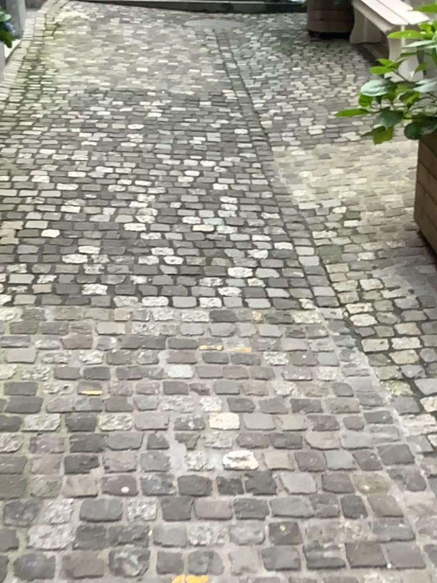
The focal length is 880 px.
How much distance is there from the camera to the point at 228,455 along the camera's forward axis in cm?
249

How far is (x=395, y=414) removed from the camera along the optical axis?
272 cm

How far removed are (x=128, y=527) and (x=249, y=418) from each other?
62 cm

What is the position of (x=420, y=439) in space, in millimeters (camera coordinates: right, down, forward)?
(605, 441, 2598)

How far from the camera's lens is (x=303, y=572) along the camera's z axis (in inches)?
80.9

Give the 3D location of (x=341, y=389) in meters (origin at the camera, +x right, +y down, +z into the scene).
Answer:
(0.40, 0.32, 2.86)

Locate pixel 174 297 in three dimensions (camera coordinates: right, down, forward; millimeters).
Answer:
(-171, 24, 3488)

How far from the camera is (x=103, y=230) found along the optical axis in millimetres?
4130

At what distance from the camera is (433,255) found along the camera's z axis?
372 centimetres

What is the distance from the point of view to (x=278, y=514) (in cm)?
225

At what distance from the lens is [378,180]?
15.8ft

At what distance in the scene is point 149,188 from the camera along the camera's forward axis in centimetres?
466

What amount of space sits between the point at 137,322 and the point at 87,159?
6.68ft

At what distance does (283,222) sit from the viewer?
427 cm
